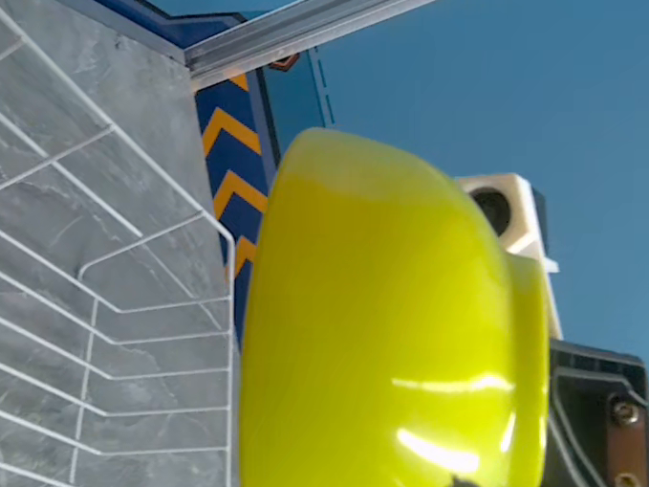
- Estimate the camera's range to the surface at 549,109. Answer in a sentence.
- The surface at 549,109 has a depth from the camera of 72.7 cm.
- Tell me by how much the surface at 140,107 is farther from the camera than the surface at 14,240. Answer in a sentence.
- The surface at 140,107 is farther from the camera than the surface at 14,240 by 20.6 cm.
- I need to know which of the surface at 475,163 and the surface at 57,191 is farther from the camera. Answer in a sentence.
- Of the pair the surface at 475,163 and the surface at 57,191, the one farther out is the surface at 475,163.
